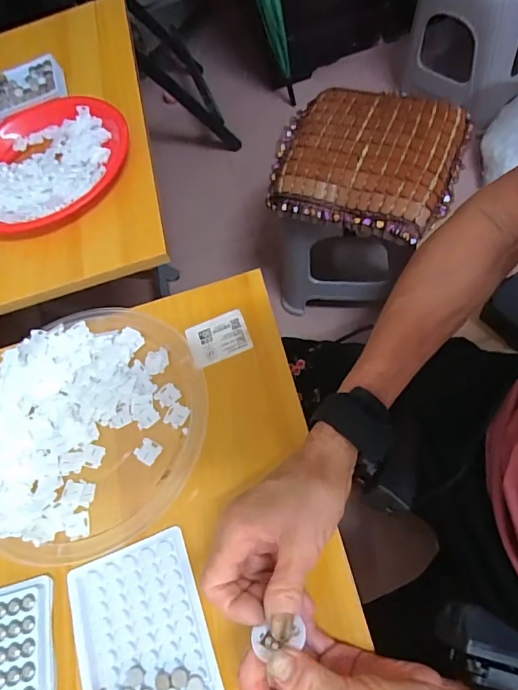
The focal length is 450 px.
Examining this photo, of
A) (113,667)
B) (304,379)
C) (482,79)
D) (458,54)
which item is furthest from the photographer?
(458,54)

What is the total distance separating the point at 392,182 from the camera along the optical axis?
2.288ft

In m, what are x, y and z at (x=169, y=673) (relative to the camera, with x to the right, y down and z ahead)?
(-0.063, 0.235, 0.304)

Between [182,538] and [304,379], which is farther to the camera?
[304,379]

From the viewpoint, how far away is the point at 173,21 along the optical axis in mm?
1428

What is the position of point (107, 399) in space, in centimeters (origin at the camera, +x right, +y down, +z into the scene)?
(-13.8, 5.3, 41.7)

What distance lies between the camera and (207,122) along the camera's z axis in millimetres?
1209

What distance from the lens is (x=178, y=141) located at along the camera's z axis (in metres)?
1.361

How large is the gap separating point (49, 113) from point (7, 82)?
7.9cm

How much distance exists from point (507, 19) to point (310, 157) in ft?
1.682

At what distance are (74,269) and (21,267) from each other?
84 millimetres

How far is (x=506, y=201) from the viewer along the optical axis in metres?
0.307

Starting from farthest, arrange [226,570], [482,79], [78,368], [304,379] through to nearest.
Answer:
[482,79], [304,379], [78,368], [226,570]

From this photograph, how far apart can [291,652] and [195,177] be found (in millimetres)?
1163

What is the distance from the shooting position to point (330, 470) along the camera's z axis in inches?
10.95

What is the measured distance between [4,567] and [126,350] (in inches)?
8.21

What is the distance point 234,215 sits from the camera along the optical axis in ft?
3.921

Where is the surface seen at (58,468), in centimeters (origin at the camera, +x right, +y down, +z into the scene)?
(-17.5, 11.2, 39.8)

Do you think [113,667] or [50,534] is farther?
[50,534]

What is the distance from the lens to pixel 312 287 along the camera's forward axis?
906 mm

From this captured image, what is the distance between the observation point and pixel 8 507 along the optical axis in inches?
14.95

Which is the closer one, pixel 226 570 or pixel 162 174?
pixel 226 570

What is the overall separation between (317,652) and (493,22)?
3.572ft
